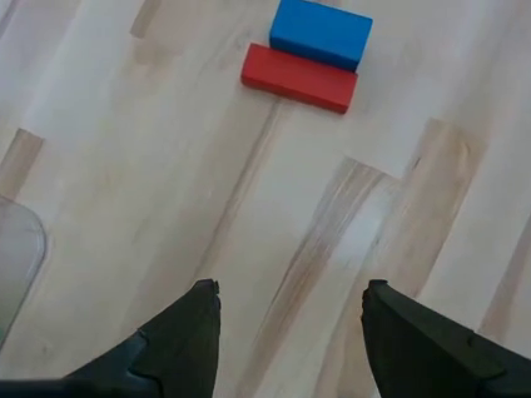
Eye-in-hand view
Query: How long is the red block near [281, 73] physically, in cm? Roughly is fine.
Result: about 7 centimeters
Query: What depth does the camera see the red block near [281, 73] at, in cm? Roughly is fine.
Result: about 27 centimeters
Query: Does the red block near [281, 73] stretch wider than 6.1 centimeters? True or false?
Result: false
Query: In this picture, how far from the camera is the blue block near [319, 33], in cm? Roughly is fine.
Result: about 25 centimeters
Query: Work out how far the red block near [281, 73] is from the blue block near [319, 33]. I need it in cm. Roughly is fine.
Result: about 3 centimeters
